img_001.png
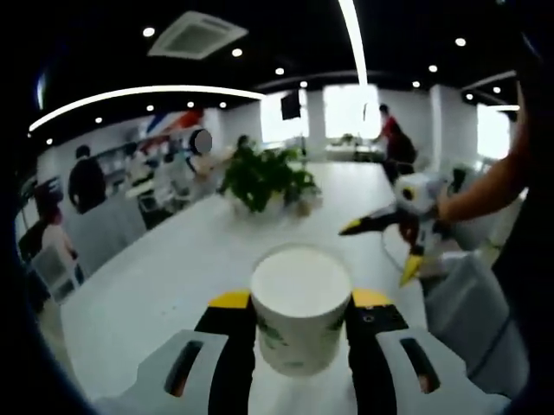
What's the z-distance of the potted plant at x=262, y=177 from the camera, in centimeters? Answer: 64.1 centimetres
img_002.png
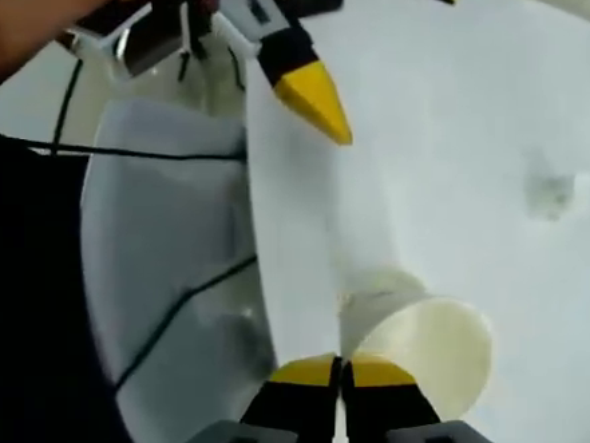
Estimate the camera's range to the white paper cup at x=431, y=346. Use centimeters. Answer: 9.2 centimetres
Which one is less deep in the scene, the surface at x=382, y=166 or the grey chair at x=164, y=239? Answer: the grey chair at x=164, y=239
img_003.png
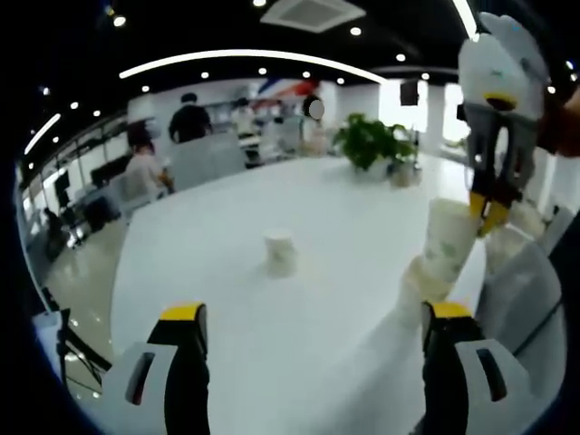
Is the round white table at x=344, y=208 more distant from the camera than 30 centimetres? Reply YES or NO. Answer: YES
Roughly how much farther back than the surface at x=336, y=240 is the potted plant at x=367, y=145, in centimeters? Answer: 26.7 centimetres
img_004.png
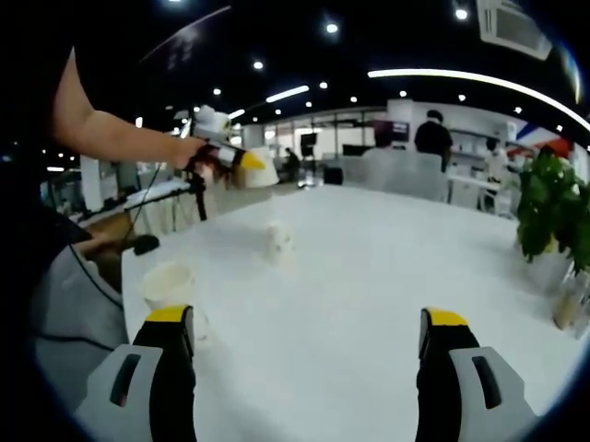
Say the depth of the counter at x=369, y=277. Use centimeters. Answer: 34.8 centimetres
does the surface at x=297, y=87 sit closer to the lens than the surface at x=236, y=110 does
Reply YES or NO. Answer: YES
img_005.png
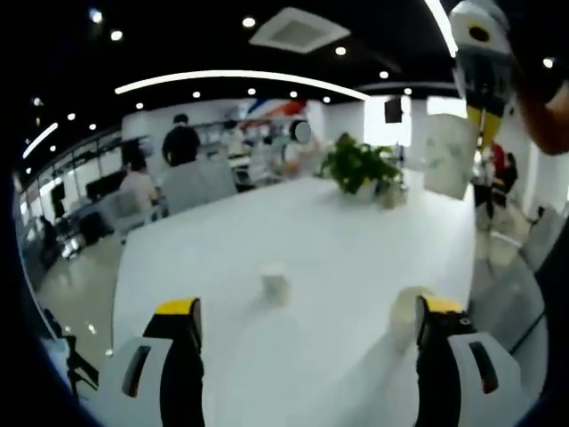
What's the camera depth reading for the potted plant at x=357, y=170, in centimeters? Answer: 77.0 centimetres
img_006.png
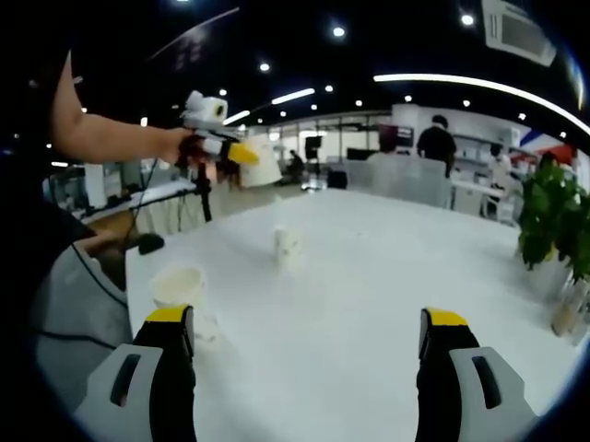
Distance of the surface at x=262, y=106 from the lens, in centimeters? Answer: 480.3 centimetres
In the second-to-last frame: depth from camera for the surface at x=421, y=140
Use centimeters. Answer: 427.5 centimetres
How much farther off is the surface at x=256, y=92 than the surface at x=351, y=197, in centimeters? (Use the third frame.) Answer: 358.8 centimetres
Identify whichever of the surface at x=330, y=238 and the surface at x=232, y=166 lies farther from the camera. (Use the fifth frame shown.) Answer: the surface at x=232, y=166
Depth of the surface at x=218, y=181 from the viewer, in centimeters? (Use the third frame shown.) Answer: 95.2 centimetres
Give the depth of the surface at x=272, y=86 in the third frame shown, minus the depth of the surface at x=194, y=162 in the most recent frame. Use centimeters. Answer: 411.6 centimetres
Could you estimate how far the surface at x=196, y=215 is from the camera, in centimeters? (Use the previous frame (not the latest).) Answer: 85.5 centimetres
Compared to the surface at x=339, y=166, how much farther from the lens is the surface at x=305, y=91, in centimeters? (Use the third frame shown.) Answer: 397.3 centimetres
